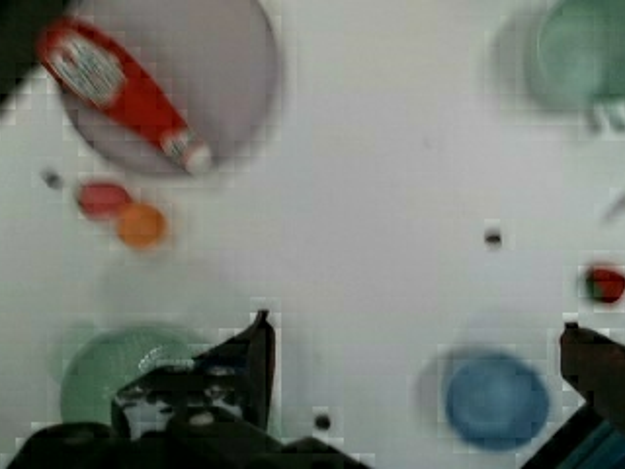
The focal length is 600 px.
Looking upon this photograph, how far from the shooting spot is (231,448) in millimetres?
92

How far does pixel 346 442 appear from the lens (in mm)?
617

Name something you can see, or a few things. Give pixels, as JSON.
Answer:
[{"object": "strainer", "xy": [110, 372]}]

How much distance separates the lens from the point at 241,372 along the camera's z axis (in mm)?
121

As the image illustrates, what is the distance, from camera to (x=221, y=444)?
93mm

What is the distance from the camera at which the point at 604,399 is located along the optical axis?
15.2cm

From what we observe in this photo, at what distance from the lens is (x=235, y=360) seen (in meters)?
0.127

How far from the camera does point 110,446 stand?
91mm

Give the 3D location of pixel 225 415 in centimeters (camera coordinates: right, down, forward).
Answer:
(-1.5, 3.0, 10.1)

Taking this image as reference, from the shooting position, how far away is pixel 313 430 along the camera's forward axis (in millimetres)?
615

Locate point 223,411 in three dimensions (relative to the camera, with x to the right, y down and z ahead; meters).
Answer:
(-0.015, 0.030, 0.102)
